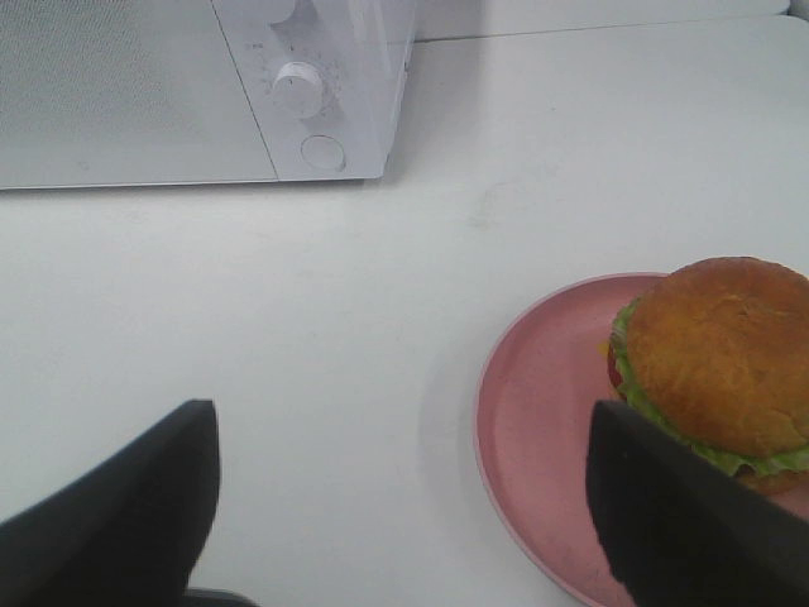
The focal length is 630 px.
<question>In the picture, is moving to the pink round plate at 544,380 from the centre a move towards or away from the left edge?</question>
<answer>Away from</answer>
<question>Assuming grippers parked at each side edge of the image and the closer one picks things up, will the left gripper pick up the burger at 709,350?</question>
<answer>No</answer>
